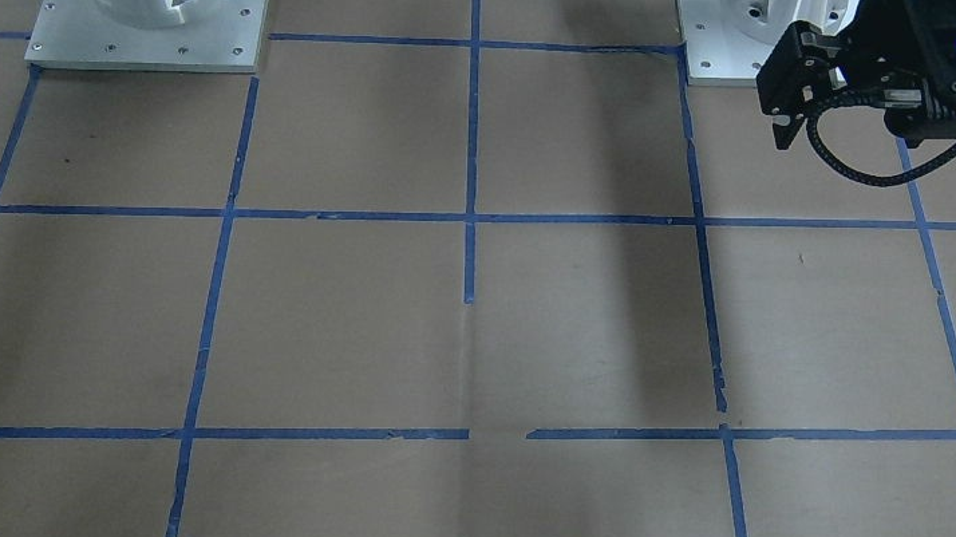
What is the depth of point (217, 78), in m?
1.045
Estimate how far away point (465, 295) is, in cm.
92.5
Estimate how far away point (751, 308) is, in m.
0.937
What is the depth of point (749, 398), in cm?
88.1
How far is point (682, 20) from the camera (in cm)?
111.2
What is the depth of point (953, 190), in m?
1.024
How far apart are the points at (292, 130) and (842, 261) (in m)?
0.603
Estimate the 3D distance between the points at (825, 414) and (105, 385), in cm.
67.2
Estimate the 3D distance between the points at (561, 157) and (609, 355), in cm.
24.3
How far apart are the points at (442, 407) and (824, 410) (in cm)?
36.0
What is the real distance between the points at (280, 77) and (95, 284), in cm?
30.7
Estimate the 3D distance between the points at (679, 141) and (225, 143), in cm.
49.3
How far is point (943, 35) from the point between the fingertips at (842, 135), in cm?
16.4
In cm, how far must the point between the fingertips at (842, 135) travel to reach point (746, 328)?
31.7
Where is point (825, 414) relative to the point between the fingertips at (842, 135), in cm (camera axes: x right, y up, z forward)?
6.1, -22.2, 23.8
